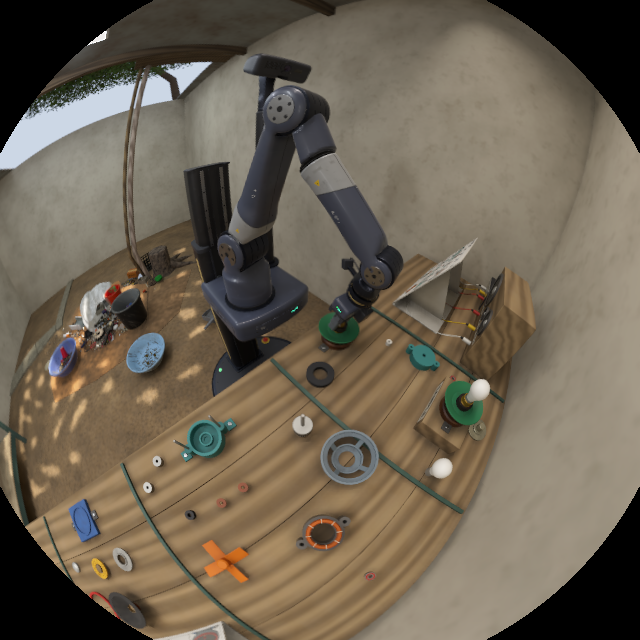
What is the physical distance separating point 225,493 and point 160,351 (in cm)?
154.4

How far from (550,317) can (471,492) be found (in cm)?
60.1

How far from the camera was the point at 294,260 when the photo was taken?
1971mm

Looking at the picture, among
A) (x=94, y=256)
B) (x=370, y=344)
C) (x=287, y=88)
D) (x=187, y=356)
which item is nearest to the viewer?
(x=287, y=88)

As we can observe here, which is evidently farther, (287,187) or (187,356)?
(287,187)

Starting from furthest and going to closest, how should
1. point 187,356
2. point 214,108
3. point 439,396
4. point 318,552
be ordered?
point 214,108, point 187,356, point 439,396, point 318,552

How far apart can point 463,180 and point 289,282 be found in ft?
3.097

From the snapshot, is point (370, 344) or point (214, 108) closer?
point (370, 344)

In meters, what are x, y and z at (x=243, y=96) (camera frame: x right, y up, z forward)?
(-0.738, 2.155, 1.197)

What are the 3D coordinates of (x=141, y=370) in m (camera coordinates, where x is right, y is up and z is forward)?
(-1.373, -0.389, 1.245)

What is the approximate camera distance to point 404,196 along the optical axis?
38.82 inches

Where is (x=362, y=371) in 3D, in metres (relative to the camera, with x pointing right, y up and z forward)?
(0.111, -0.134, 0.549)

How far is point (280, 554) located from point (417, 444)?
0.381 metres

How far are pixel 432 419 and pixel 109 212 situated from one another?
4.669 meters

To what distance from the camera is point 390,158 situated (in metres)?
0.905

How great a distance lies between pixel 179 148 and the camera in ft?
7.922

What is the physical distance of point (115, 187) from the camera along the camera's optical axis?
1.954 metres

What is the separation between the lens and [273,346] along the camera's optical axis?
1.251 meters

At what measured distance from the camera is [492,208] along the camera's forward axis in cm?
68.8

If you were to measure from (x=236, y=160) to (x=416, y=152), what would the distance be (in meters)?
1.922

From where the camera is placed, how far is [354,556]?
233 millimetres

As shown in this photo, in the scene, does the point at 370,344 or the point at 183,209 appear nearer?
the point at 370,344

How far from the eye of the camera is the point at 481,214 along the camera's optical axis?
0.744m
